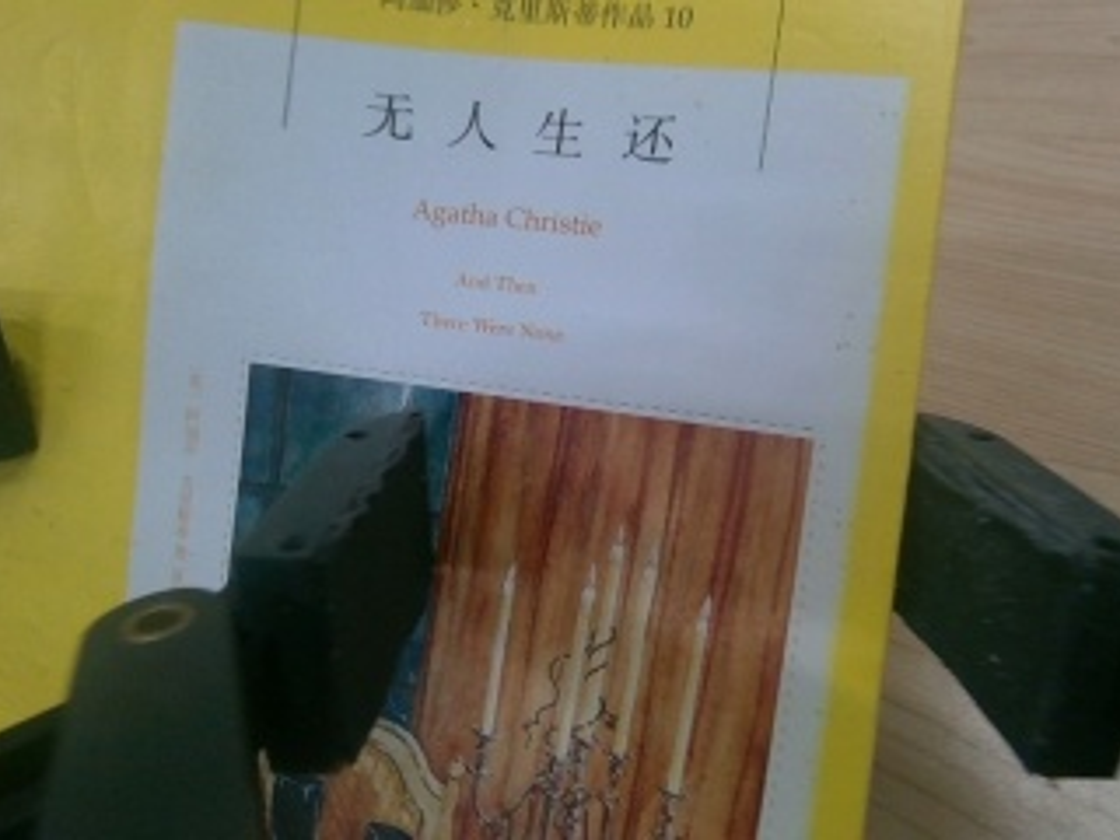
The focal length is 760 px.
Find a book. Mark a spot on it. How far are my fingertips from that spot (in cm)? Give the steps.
Where the fingertips would meet: at (654, 463), depth ≈ 11.2 cm
Book: at (547, 218), depth ≈ 9.2 cm
Forward = object depth − fingertip depth = 9.2 − 11.2 = -2.0 cm
Right of the fingertips ≈ -1.4 cm
Down from the fingertips ≈ -3.1 cm
Distance = √(forward² + right² + down²) = √((-2.0)² + (-1.4)² + (-3.1)²) = 3.9 cm
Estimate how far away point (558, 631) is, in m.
0.089
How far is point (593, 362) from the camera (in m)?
0.090
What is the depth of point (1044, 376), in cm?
16.2
